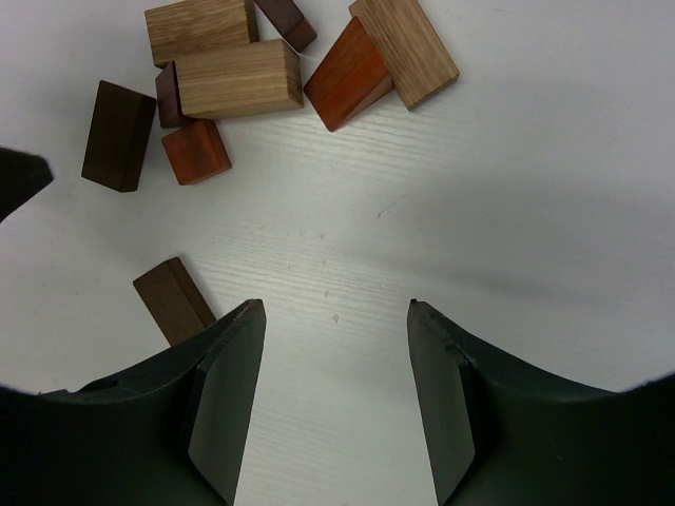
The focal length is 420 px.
Query: Is the camera more than 2 in away from the spot at pixel (238,414)? (yes/no)
Result: Yes.
Query: How far does the camera sit from the spot at pixel (206,263) (inches)? Number only.
Result: 10.4
Query: How much more distant than the spot at pixel (516,274) is the spot at pixel (264,416) (inches)? Number only.
Result: 1.8
Query: In this image, is the spot at pixel (423,166) over 5 in away from the camera? (yes/no)
Result: Yes.
Query: Looking at this photo, what's the depth of the spot at pixel (171,73) (inches)? Number only.
Result: 8.7
Query: How far away from the viewer does the spot at pixel (244,245) sit (inches)? Number only.
Result: 10.1
